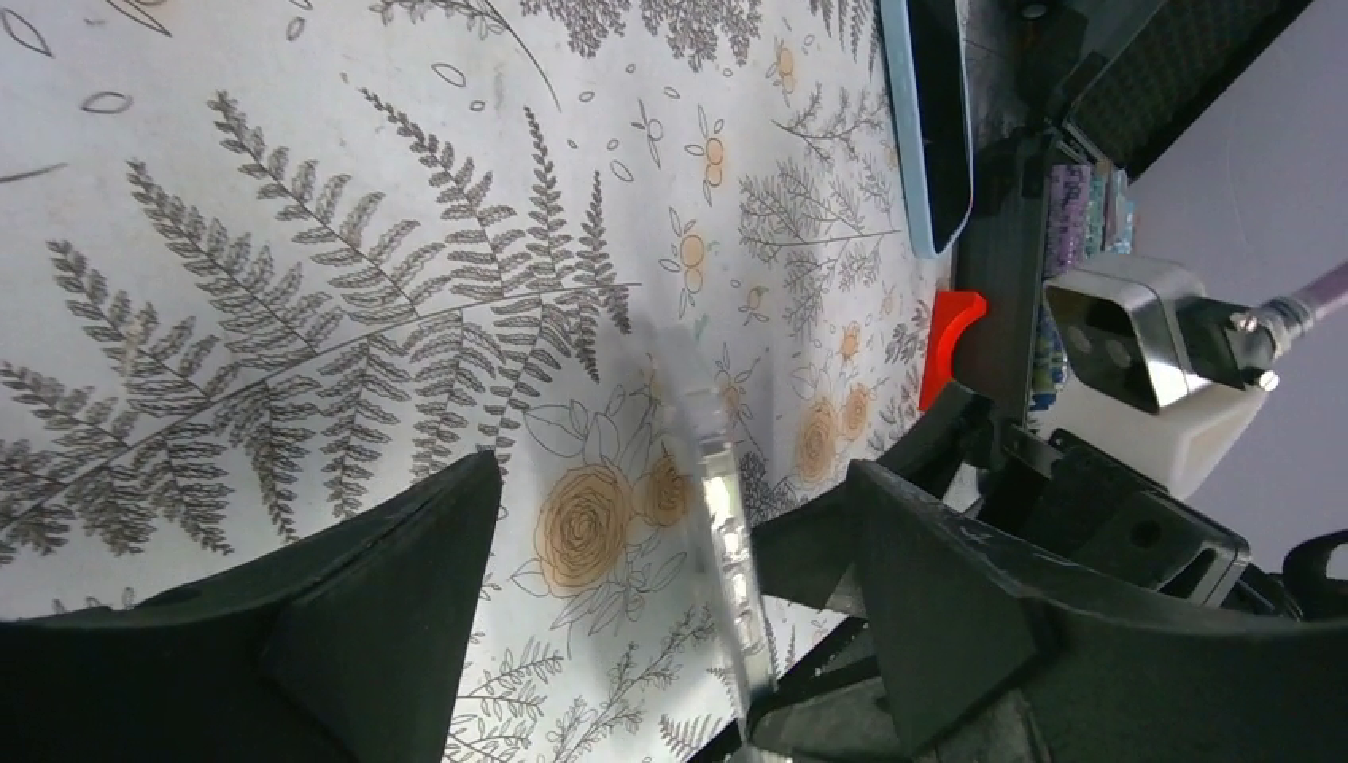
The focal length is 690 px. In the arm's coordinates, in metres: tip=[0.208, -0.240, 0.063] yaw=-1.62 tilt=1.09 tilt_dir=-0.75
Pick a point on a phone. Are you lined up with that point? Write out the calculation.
Phone: pixel (929, 107)
Where the gripper would land if lowered vertically: (508, 440)
Offset right in the image ≈ 0.252 m
Offset up in the image ≈ 0.137 m
Image right, in the arm's axes = (cos(yaw), sin(yaw)) = (cos(-1.62), sin(-1.62)) = (-0.049, -0.999)
Image up, in the arm's axes = (-sin(yaw), cos(yaw)) = (0.999, -0.049)
Move = offset right · image right + offset up · image up = 0.252 · (-0.049, -0.999) + 0.137 · (0.999, -0.049) = (0.125, -0.258) m
Target = tip + move = (0.208, -0.240) + (0.125, -0.258) = (0.333, -0.498) m
Distance to move = √(0.125² + (-0.258)²) = 0.287 m
Lined up (within 0.02 m)? 0.287 ≥ 0.02, so no
